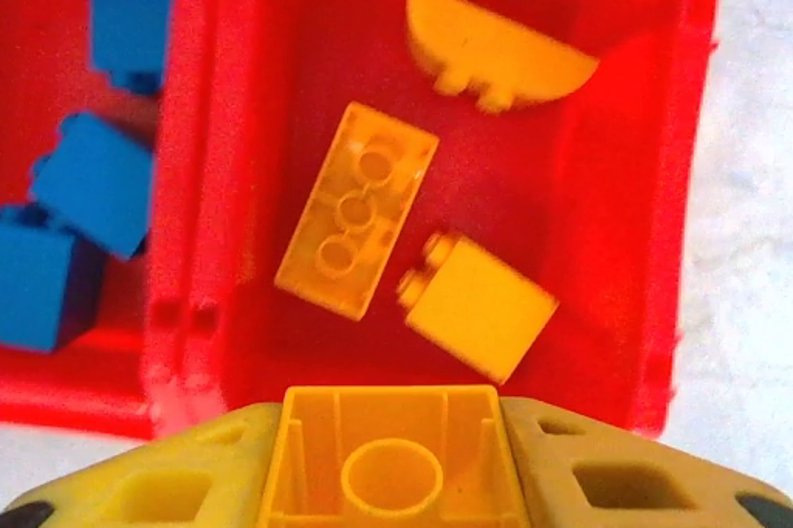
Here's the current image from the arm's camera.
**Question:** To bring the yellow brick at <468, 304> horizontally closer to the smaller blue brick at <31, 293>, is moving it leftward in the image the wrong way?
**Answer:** No.

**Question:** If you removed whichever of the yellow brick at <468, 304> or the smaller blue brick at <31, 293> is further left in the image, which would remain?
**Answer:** The yellow brick.

